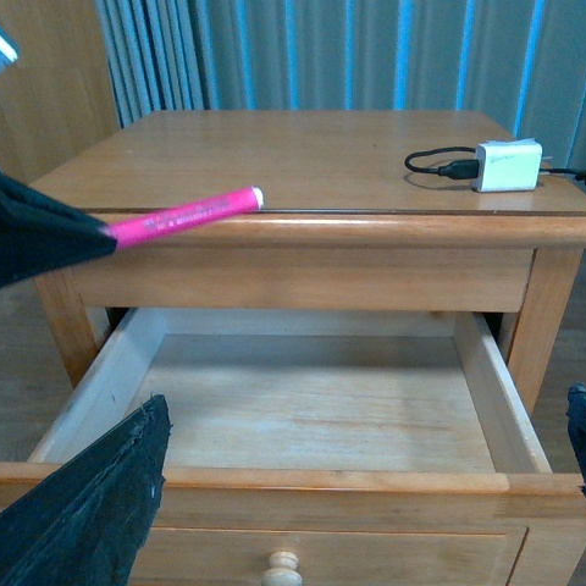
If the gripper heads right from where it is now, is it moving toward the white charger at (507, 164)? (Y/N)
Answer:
Y
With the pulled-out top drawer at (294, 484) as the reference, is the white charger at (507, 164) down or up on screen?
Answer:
up
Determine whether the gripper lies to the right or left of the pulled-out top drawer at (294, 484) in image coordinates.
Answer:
right
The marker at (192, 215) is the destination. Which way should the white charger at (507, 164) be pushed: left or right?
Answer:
left
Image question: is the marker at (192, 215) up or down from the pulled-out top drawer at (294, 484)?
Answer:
up
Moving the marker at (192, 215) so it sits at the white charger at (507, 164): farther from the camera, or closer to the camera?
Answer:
farther
